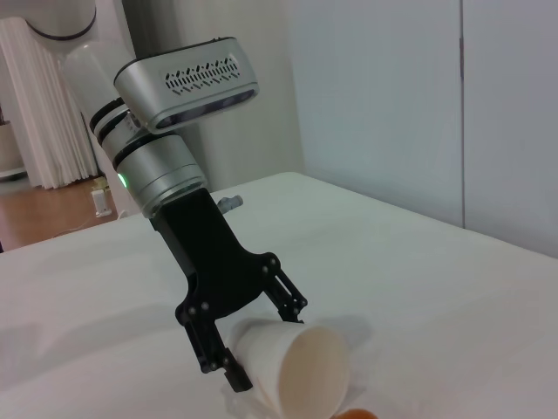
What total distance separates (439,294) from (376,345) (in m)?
0.111

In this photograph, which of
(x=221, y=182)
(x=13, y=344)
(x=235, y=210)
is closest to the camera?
(x=13, y=344)

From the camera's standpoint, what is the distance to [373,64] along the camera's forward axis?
817 mm

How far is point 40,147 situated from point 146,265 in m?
2.973

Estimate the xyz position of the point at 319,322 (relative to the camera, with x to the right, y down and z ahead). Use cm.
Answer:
(3.6, 11.5, 54.5)

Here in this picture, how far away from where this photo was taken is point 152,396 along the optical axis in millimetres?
474

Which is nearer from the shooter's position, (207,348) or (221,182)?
(207,348)

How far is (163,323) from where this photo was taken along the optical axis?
58.7 centimetres

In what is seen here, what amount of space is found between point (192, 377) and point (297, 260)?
23.5 centimetres

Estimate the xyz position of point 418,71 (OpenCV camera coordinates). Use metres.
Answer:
(0.186, -0.194, 0.737)

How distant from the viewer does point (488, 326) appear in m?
0.502

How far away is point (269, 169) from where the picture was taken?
129.1 cm

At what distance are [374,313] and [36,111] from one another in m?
3.228

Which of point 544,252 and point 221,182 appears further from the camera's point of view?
point 221,182

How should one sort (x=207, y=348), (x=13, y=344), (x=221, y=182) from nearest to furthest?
1. (x=207, y=348)
2. (x=13, y=344)
3. (x=221, y=182)

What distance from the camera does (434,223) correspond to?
0.741m

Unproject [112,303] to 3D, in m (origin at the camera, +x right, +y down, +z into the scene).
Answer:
(-0.210, 0.112, 0.646)

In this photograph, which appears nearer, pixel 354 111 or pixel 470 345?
pixel 470 345

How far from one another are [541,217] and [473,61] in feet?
0.673

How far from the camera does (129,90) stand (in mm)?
331

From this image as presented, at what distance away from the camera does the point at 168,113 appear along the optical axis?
1.079 ft

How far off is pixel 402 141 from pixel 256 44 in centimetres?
53.7

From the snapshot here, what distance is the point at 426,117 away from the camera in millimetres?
750
